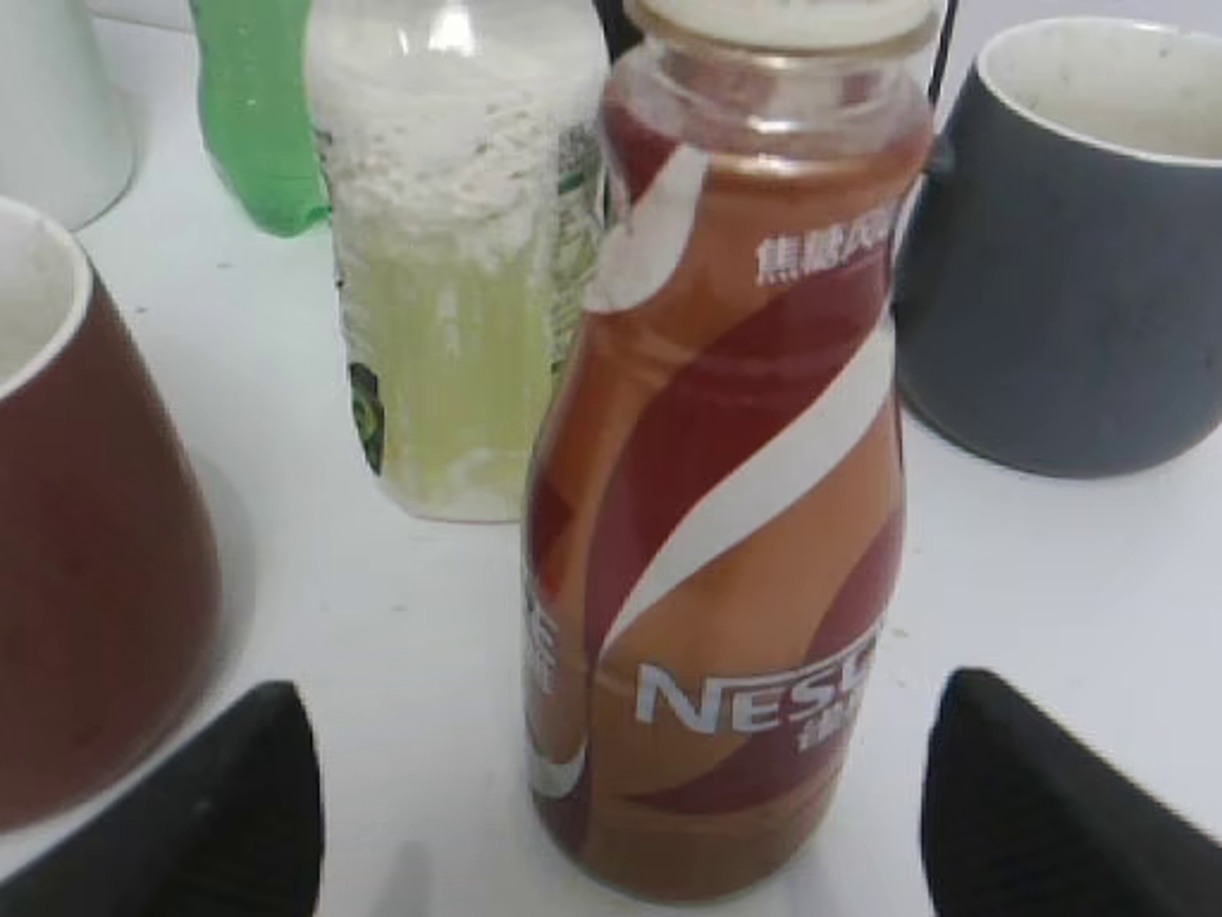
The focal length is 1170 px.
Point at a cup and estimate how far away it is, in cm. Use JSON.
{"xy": [46, 562], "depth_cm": 17.5}
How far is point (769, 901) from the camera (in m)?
0.20
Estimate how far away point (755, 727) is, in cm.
16.4
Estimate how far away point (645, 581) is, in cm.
15.0
